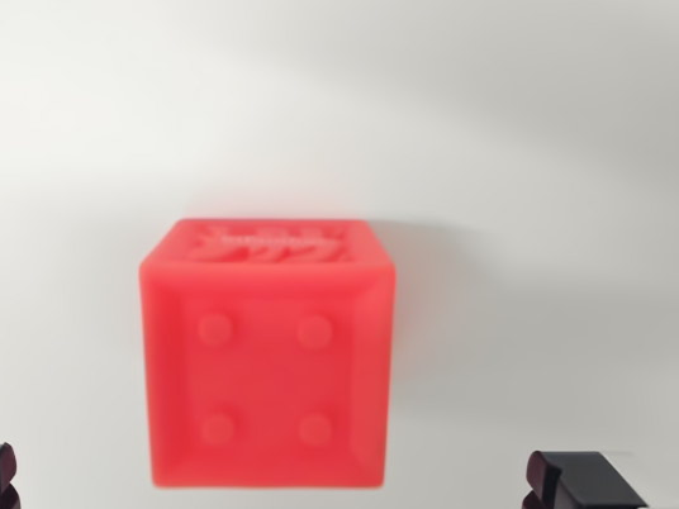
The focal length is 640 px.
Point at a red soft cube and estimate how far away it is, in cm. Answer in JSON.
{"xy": [269, 312], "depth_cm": 13.8}
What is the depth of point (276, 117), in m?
0.175
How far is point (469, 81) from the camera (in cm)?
17.2
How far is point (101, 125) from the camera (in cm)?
17.5
